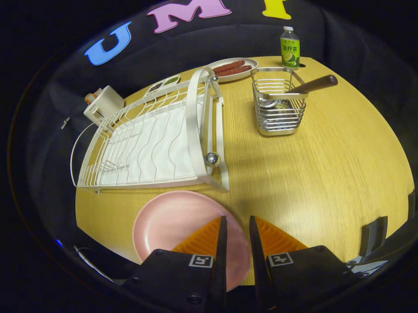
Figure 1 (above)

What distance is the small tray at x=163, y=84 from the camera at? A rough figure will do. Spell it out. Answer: Forty-seven centimetres.
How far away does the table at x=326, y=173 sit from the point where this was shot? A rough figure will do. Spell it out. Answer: Fifteen centimetres.
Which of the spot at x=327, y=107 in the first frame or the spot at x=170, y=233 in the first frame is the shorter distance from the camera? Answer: The spot at x=170, y=233 in the first frame.
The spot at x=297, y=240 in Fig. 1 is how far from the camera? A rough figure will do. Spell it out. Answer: Eight centimetres.
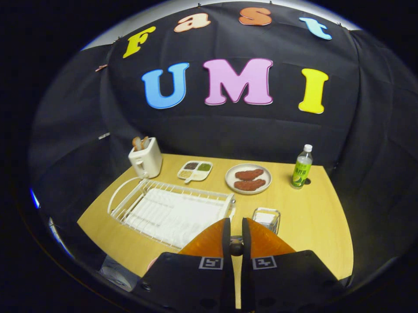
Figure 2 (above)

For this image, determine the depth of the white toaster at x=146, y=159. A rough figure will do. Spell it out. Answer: Sixty centimetres.
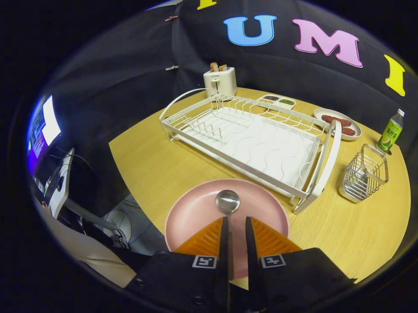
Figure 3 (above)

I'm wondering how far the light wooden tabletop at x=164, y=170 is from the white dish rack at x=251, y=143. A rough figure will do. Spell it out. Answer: Twenty-three centimetres.
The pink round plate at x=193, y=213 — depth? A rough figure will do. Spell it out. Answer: Twenty-three centimetres.
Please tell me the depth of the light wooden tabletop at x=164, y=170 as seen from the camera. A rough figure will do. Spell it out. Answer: Thirty-five centimetres.
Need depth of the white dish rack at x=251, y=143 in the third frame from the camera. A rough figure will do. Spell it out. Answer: Thirty-five centimetres.
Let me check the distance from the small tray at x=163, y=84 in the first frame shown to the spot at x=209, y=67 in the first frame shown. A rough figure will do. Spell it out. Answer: Eighteen centimetres.
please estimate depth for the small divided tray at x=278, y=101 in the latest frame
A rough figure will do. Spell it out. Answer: Fifty-one centimetres.
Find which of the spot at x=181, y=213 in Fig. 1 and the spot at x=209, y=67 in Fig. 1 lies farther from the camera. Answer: The spot at x=209, y=67 in Fig. 1.
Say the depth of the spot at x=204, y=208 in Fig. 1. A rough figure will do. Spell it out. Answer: Eighteen centimetres.
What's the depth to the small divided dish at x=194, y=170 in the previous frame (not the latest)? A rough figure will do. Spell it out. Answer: Sixty-seven centimetres.
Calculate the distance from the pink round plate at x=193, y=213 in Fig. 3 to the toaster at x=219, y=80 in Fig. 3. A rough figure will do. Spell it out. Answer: Fifty-three centimetres.
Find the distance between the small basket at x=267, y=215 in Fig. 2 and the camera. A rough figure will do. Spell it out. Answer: Thirty-three centimetres.
